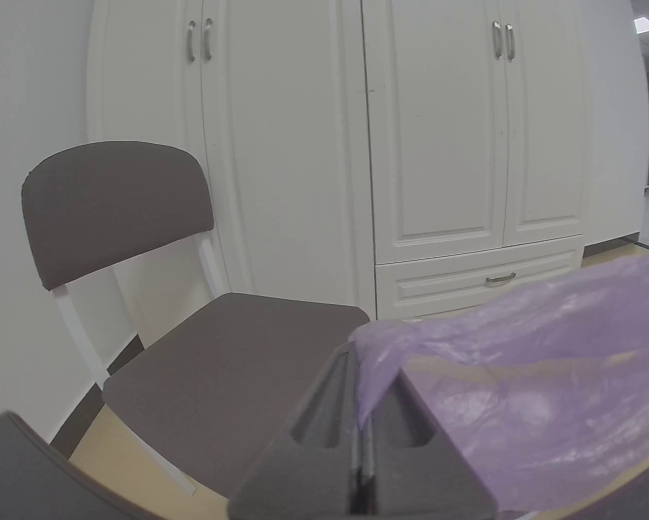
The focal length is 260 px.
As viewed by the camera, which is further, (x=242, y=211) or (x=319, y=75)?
(x=242, y=211)

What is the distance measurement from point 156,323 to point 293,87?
0.799 meters

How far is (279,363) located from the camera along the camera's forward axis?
15.53 inches

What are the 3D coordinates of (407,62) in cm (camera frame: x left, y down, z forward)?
(-18.9, -46.4, 47.6)

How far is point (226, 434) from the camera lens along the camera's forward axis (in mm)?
271

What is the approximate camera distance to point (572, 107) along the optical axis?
1.576 feet

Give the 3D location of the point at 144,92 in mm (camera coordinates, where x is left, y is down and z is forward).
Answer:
(478, -398, 506)

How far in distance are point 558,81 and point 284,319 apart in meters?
0.995

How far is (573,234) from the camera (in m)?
0.643

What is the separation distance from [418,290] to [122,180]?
0.737m

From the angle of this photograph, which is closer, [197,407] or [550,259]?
[197,407]

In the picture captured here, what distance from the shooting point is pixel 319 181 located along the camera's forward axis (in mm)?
596

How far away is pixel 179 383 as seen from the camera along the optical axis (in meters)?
0.358

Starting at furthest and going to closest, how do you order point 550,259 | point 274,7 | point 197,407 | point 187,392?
1. point 550,259
2. point 274,7
3. point 187,392
4. point 197,407

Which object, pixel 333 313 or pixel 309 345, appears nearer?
pixel 309 345

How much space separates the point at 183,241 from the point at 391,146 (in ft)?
1.930

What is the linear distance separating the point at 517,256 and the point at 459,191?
305mm

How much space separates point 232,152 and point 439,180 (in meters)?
0.520

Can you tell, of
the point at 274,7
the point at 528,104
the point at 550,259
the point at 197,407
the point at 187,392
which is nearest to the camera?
the point at 197,407

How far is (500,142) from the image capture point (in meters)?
0.544

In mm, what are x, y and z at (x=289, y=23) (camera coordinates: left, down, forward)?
(100, -538, 445)

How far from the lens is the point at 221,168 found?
584 millimetres

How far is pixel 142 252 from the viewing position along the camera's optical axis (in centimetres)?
43.8
